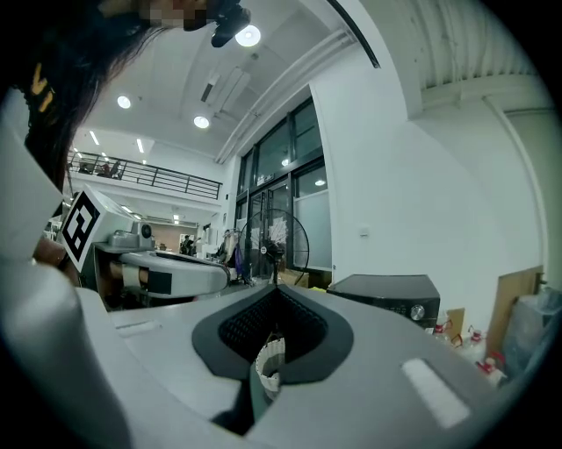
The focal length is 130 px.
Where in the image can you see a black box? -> [388, 288]
